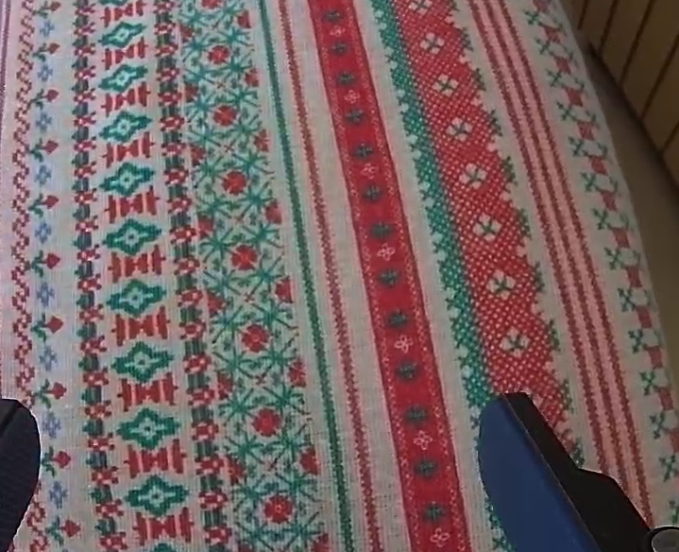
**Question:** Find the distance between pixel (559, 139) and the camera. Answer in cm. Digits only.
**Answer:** 18.7

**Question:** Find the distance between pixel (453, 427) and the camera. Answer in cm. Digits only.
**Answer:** 16.6

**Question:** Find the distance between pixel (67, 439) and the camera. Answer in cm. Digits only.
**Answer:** 17.7

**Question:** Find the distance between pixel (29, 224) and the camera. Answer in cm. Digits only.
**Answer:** 19.7

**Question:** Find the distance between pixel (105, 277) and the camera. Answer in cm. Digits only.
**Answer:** 19.0

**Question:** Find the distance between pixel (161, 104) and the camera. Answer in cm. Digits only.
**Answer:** 20.3

